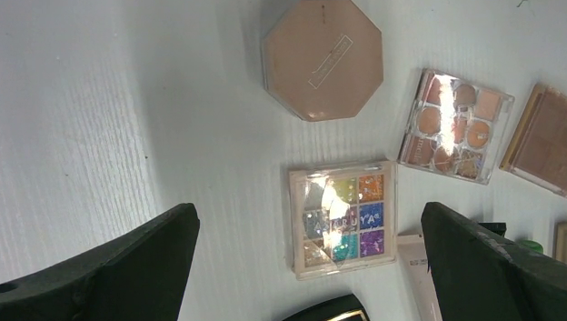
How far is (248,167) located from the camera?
0.238 meters

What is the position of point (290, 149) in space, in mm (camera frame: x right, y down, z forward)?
(5, -7, 242)

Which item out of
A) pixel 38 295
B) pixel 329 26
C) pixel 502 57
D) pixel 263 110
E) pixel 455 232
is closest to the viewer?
pixel 38 295

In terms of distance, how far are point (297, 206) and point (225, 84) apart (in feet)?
0.281

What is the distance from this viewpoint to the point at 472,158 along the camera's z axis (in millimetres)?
264

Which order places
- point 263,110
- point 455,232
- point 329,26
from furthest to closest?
1. point 263,110
2. point 329,26
3. point 455,232

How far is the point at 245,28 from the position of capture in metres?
0.223

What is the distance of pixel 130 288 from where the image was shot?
0.097m

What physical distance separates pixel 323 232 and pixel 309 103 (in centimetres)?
8.8

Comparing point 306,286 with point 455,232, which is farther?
point 306,286

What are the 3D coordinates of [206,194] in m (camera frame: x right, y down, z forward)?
(-0.045, 0.020, 0.236)

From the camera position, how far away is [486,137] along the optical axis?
10.39 inches

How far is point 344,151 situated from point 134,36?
0.137 meters

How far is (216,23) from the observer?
0.719ft

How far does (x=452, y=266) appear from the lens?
0.369ft

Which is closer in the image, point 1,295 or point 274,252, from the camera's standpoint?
point 1,295

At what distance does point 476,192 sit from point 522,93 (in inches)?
3.13

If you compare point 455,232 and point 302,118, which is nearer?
point 455,232

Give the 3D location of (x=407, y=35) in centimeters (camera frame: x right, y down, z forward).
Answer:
(7.9, -7.9, 24.4)

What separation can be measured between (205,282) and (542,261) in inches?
7.90

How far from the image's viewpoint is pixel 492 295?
87 millimetres

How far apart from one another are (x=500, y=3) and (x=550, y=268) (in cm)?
23.6

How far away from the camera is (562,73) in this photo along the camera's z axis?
27.5 centimetres
